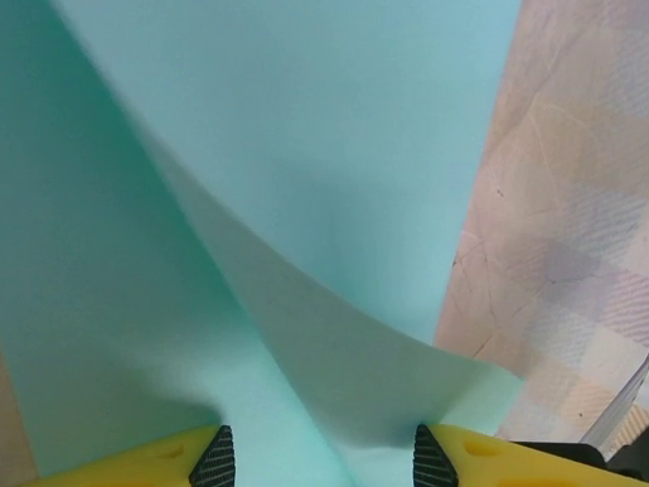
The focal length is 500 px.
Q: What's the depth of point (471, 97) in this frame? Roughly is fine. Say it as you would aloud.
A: eleven centimetres
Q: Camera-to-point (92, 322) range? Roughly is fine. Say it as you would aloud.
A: six centimetres
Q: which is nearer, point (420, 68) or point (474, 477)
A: point (474, 477)
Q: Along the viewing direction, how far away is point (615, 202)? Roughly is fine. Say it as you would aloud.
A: twenty-two centimetres
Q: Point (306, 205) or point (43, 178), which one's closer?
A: point (43, 178)
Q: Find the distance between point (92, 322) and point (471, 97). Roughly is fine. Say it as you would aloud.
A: nine centimetres
